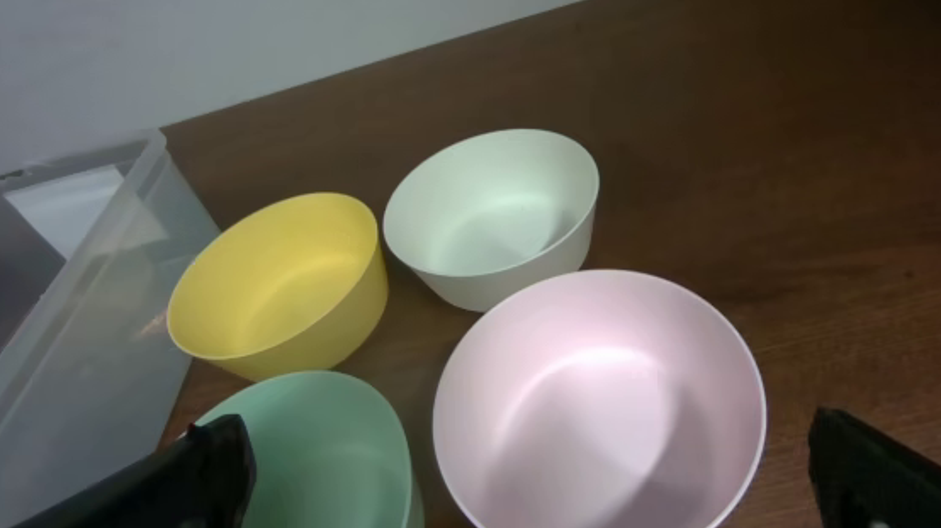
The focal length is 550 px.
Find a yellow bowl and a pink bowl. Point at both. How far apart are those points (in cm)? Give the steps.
Yellow bowl: at (277, 301), depth ≈ 34.4 cm
Pink bowl: at (602, 403), depth ≈ 24.4 cm
Difference in the image plane ≈ 19.1 cm
Depth difference = 34.4 − 24.4 = 10.0 cm
Distance = √(difference in the image plane² + depth difference²) = √(19.1² + 10.0²) = 21.6 cm
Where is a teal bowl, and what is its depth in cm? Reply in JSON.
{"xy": [335, 499], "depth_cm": 24.4}
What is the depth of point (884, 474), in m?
0.07
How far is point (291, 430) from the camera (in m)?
0.25
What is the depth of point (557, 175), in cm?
33.4
